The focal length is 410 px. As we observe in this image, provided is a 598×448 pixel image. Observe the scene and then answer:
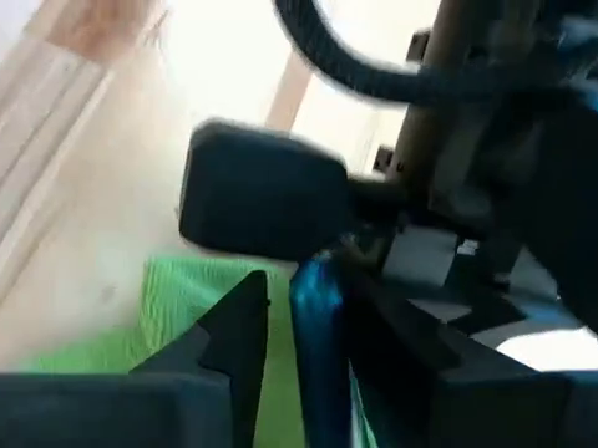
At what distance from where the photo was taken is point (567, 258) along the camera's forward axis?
0.09 metres

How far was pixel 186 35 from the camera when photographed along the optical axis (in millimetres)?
214

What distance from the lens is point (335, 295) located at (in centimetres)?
9.4

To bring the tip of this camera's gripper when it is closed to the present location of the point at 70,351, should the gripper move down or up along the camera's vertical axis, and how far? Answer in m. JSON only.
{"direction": "down", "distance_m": 0.034}

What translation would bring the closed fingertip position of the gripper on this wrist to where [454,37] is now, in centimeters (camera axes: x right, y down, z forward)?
(4.0, -7.1, 0.7)

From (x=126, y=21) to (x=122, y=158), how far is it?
0.08 meters

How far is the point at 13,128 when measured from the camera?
0.17 m

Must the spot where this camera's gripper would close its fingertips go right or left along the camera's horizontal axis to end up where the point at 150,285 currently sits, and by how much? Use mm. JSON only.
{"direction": "left", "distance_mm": 70}

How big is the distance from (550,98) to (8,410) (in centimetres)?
11.4

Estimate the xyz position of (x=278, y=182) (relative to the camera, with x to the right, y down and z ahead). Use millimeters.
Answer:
(-5, -9, 92)

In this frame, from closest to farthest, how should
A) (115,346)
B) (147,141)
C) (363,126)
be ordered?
(115,346), (147,141), (363,126)

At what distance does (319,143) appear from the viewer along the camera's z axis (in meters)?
0.22

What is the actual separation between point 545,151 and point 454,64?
3.7 centimetres

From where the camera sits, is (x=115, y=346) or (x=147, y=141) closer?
(x=115, y=346)

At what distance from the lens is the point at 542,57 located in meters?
0.10

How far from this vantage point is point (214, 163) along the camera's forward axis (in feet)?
0.29

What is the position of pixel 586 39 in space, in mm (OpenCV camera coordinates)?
(68, -44, 100)

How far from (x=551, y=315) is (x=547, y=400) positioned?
0.11 meters

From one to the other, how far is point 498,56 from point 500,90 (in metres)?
0.01

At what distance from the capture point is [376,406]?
8.1 cm

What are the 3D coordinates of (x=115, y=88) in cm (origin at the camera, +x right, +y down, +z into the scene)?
(-9.1, -6.6, 19.4)

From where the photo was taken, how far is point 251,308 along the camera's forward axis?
0.08 m

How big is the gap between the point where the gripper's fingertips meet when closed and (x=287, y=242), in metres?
0.02

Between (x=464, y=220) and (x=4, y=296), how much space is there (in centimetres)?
17.4

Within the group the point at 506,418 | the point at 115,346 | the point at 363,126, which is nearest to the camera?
the point at 506,418

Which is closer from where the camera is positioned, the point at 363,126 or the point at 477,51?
the point at 477,51
